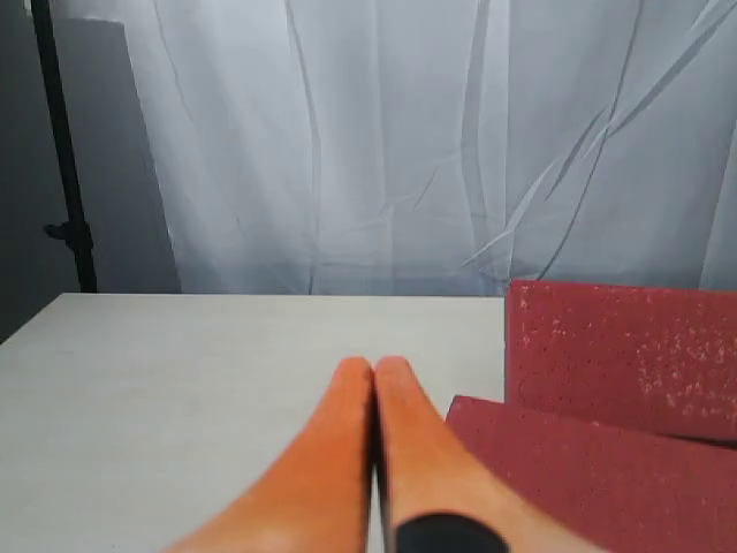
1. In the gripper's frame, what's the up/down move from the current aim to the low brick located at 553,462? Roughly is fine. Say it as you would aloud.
Down nineteen centimetres.
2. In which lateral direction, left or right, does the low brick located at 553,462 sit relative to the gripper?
Right.
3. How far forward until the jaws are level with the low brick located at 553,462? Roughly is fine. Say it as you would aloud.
Twenty centimetres.
